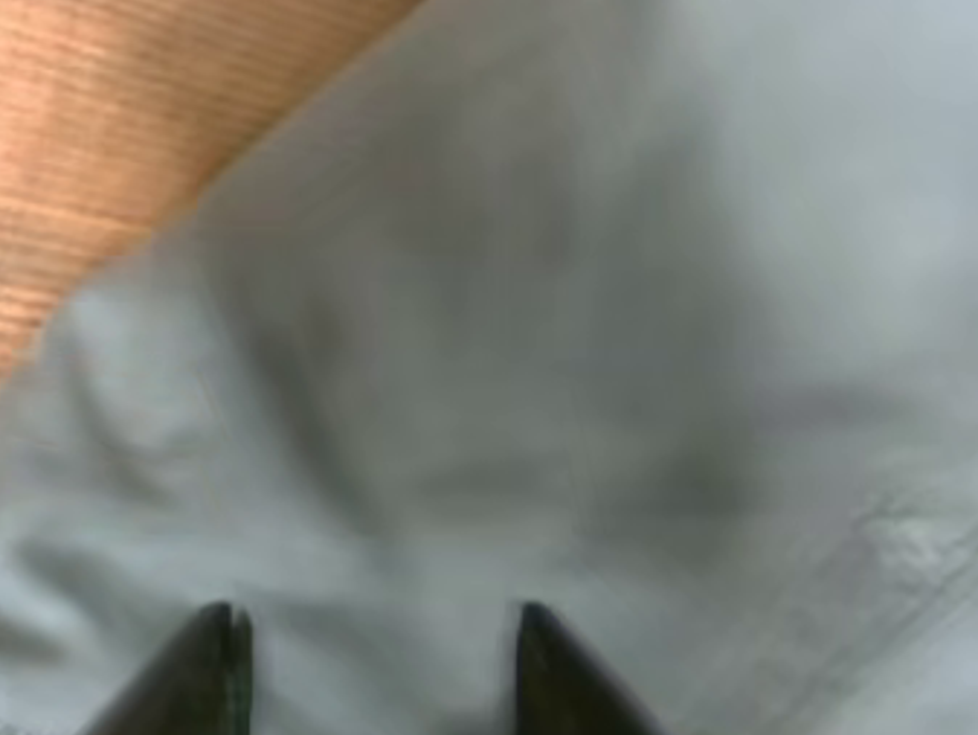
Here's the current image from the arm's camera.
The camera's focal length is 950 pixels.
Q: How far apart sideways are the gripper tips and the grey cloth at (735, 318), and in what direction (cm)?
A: 6.7 cm to the right or so.
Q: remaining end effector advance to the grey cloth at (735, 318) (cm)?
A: Roughly 8.9 cm ahead of the tips.
